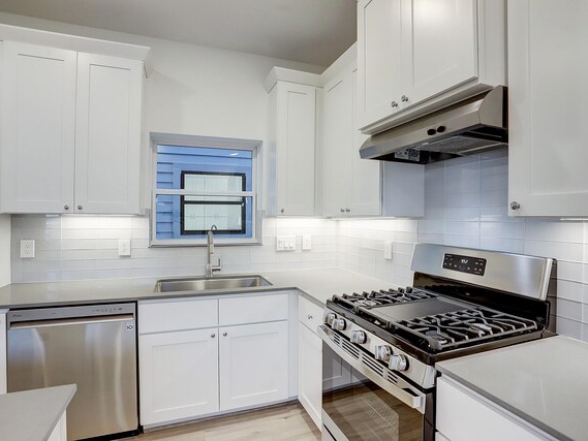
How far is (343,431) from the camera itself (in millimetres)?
1571

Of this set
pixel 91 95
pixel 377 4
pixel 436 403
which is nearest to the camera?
pixel 436 403

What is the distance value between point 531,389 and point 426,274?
0.98 metres

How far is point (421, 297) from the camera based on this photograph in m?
1.75

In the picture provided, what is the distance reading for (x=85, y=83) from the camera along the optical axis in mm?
2167

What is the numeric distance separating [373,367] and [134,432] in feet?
5.35

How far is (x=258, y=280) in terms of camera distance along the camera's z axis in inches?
107

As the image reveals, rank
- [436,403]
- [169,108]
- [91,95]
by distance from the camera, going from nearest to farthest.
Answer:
[436,403] → [91,95] → [169,108]

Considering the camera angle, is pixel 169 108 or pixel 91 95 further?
pixel 169 108

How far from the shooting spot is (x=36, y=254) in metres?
2.36

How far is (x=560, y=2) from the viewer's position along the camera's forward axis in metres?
0.99

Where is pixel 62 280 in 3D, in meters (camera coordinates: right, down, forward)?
(-1.62, 0.42, 2.41)

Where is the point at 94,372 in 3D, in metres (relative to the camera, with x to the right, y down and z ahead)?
(-1.13, 0.86, 1.95)

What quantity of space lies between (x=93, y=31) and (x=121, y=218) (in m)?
1.35

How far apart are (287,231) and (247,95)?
118 centimetres

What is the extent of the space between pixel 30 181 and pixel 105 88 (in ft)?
2.41

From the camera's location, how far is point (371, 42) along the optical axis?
1.76 m

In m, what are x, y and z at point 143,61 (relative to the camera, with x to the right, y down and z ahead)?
(-1.00, -1.06, 2.27)

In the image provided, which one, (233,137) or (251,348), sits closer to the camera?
(251,348)

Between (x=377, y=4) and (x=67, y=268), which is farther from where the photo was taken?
(x=67, y=268)

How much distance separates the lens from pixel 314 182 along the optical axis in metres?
2.67

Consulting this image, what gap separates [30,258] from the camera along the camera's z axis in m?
2.35

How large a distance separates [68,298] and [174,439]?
1033 millimetres
